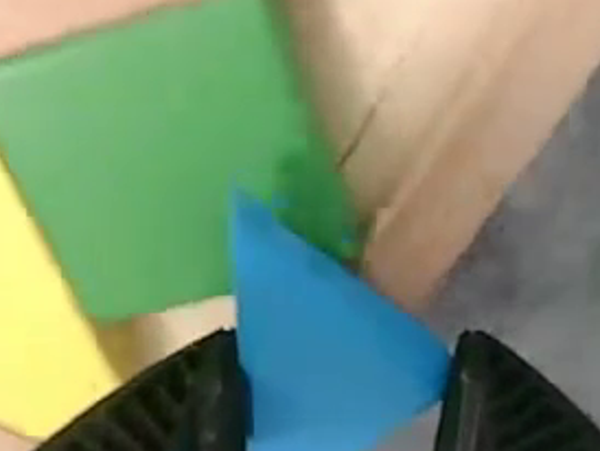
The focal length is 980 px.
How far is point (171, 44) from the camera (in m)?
0.105
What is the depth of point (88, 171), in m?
0.114
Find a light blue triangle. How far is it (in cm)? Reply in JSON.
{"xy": [312, 320], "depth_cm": 11.3}
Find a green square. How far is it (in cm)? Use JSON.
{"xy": [154, 145], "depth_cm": 11.2}
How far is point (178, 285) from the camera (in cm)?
12.1
